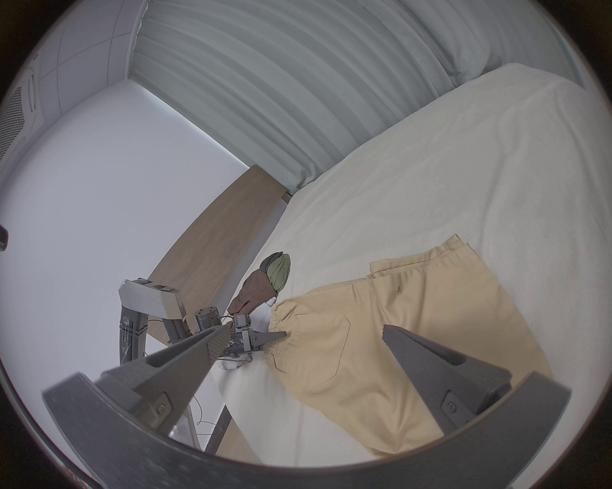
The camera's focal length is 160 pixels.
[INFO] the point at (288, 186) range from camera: 142.7 cm
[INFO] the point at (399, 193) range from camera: 39.2 cm
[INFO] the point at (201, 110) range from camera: 102.0 cm
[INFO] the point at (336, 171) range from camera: 101.5 cm
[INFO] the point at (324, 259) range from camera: 47.5 cm
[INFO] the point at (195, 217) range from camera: 103.5 cm
